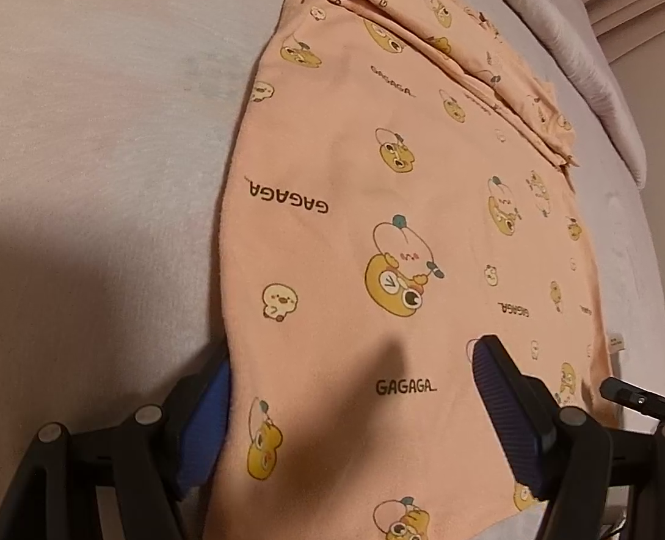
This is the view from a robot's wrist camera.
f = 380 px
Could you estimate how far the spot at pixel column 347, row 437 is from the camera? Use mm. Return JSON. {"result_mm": 133}
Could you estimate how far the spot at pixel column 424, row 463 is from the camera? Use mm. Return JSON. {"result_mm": 148}
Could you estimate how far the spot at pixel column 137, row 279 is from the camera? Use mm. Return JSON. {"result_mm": 112}
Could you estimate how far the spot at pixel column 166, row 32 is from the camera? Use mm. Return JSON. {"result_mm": 136}
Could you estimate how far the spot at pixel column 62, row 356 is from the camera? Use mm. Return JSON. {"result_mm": 92}
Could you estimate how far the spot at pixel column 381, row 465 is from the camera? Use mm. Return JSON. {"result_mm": 137}
